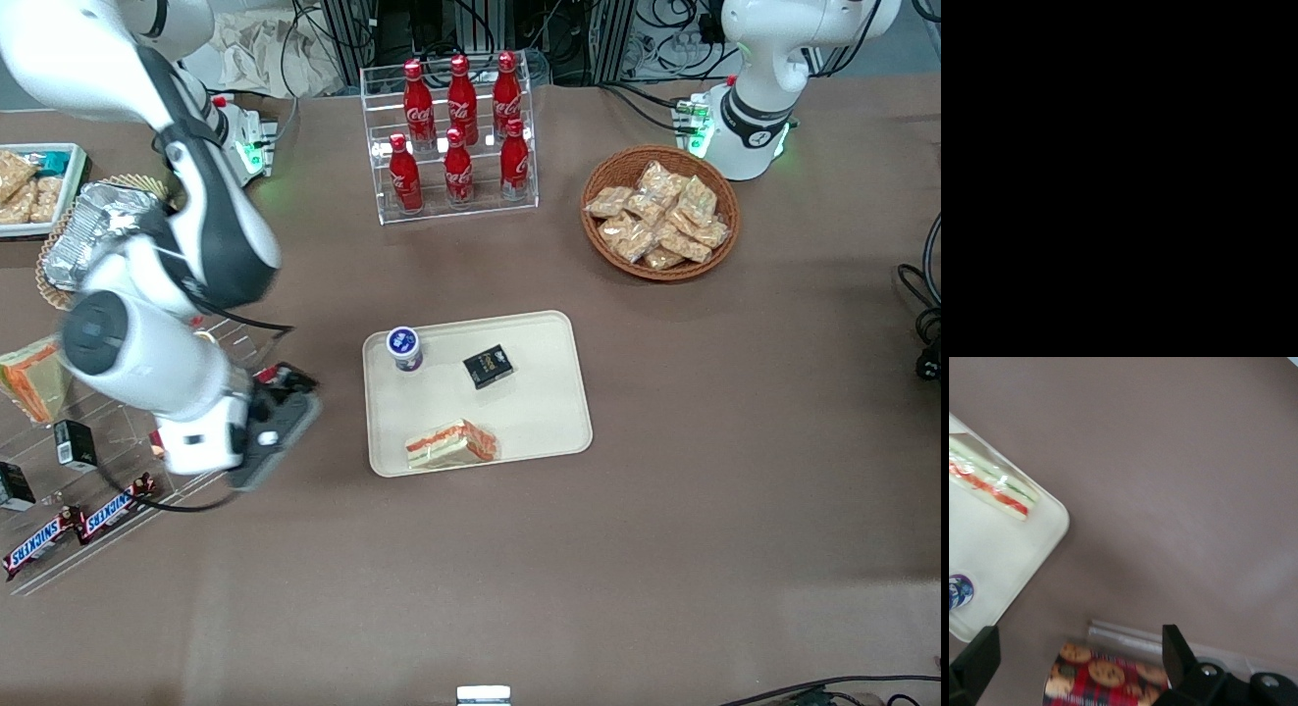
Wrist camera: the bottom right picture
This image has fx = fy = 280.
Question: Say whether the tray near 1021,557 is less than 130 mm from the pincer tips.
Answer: No

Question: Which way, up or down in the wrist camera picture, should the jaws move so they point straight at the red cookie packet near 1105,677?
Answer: Down

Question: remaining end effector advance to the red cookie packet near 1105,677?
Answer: 166 mm

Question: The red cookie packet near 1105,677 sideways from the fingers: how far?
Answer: Right 14 mm

